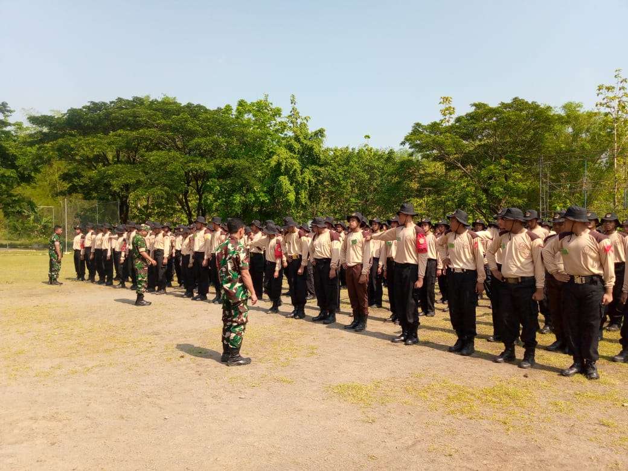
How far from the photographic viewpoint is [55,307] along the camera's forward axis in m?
11.3

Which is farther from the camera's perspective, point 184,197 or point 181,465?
point 184,197

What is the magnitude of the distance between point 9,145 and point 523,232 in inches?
1612

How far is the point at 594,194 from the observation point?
2617 centimetres

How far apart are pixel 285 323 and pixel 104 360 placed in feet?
12.4

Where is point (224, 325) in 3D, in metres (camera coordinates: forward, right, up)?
(6.67, -1.34, -1.35)

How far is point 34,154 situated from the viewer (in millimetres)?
31188

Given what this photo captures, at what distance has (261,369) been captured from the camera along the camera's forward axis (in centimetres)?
627

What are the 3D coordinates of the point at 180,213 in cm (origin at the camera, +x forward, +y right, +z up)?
(3881, -1160, 191)

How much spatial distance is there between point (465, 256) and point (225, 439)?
4.56m

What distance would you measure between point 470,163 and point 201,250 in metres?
18.0

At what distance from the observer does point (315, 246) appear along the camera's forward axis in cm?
955

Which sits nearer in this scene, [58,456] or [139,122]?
[58,456]

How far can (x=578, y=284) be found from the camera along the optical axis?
232 inches

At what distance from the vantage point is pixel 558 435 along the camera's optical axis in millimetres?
4234

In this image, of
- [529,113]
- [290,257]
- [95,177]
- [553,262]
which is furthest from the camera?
[95,177]

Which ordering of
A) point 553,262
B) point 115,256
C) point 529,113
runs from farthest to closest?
point 529,113, point 115,256, point 553,262

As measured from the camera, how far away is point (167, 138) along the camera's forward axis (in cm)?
2836

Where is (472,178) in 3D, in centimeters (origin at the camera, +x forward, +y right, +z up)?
(2431, 861, 310)

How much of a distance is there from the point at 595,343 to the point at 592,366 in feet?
1.10

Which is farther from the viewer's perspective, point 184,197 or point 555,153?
point 184,197

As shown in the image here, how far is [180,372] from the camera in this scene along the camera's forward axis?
20.3 feet

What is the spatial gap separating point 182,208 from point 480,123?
21.7 metres
